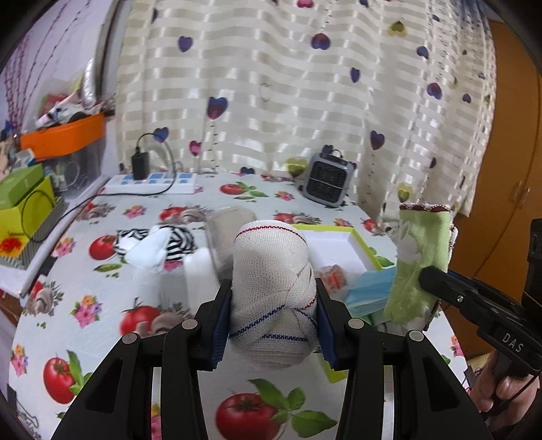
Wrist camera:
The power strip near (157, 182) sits 0.46 m from the camera.
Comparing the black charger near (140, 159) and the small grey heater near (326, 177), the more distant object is the small grey heater.
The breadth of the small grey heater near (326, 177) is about 0.12 m.
